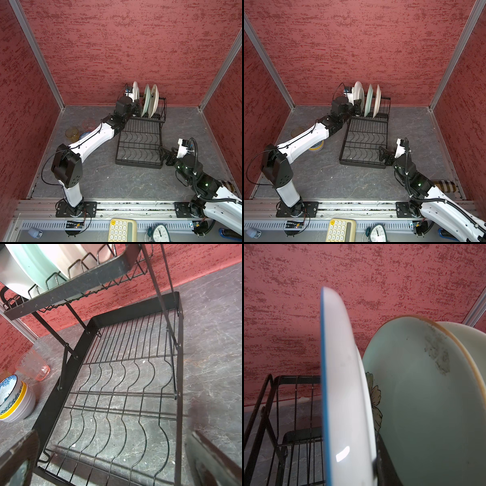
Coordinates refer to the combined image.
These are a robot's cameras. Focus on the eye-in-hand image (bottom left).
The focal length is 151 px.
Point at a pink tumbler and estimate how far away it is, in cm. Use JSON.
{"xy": [35, 367], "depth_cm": 52.6}
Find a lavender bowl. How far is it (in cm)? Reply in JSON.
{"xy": [25, 409], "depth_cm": 43.4}
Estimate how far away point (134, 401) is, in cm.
30.3
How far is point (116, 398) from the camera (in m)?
0.33
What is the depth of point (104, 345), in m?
0.47
